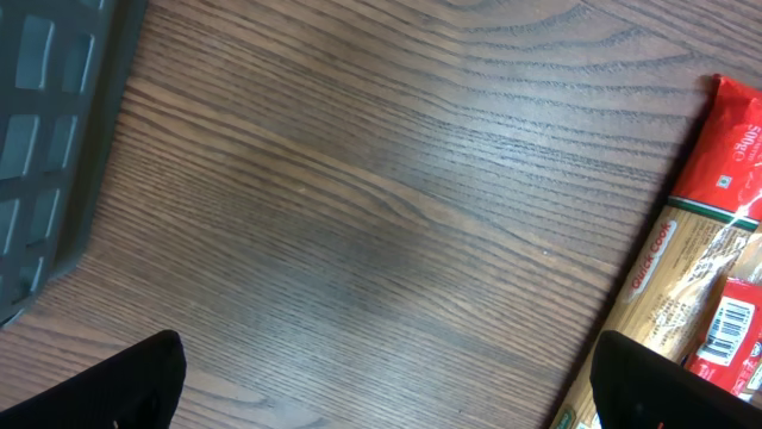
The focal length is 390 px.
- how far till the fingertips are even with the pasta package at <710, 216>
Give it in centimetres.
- 10.3 centimetres
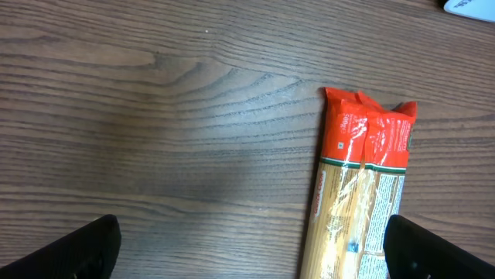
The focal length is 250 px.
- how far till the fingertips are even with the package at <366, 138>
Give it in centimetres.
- 12.8 centimetres
